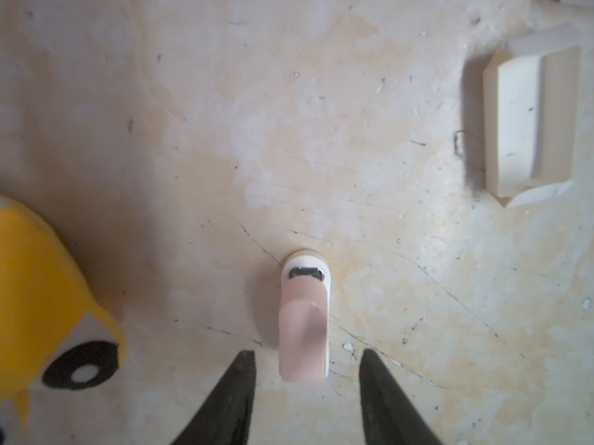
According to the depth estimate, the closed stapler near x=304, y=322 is 4.4 in from the camera.
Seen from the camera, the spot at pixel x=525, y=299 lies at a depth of 5.8 in.
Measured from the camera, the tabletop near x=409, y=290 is 5.9 in away.
